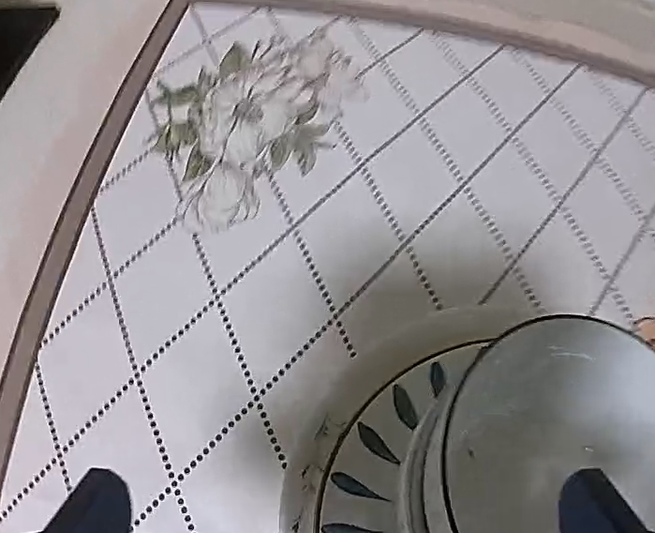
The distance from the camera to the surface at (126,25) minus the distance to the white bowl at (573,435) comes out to twenty-four centimetres.
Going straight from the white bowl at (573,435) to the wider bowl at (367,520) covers ten centimetres.
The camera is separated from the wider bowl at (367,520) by twenty-four centimetres.
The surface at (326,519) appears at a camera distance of twenty-three centimetres.
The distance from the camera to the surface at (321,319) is thirty-one centimetres.
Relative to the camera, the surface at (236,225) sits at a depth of thirty-four centimetres.
